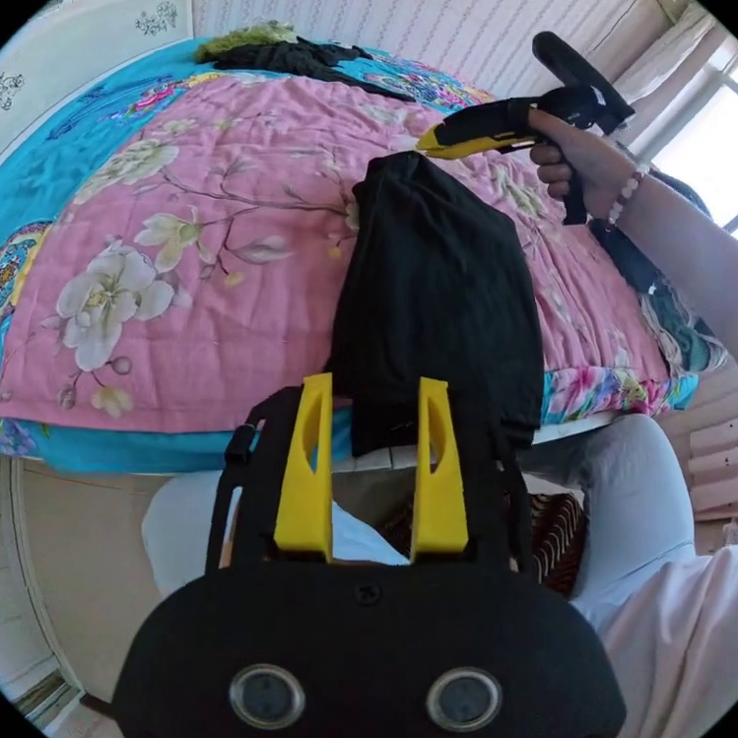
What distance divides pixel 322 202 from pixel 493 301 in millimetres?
268

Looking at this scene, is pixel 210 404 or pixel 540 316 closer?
pixel 210 404

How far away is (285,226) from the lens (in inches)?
11.88

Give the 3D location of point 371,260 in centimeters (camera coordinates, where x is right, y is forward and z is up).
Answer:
(0.3, 30.1, 12.3)

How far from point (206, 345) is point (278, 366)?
0.239 ft

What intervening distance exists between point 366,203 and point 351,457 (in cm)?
31.9

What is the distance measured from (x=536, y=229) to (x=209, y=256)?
64.6 cm

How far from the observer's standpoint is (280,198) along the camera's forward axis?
0.313m

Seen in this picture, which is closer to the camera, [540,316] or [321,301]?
[321,301]

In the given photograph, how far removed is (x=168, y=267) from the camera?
23.9 cm

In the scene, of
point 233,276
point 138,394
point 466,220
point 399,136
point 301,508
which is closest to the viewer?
point 301,508

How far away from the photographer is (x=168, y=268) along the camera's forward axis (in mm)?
239

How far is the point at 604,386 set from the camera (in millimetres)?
410

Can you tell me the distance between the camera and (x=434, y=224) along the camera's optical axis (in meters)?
0.340

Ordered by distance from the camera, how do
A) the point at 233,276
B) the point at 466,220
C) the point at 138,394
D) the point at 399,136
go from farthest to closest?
the point at 399,136, the point at 466,220, the point at 233,276, the point at 138,394

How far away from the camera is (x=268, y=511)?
2.59 inches

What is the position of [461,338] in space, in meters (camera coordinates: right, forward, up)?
(0.110, 0.319, 0.037)

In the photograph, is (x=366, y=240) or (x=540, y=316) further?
(x=540, y=316)

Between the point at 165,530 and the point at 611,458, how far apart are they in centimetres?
72.3

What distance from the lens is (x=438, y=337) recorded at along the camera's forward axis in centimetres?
30.6

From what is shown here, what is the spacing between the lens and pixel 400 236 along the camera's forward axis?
12.57 inches

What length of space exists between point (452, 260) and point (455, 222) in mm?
70

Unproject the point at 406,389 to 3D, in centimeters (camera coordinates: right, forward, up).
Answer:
(3.7, 27.1, -2.0)
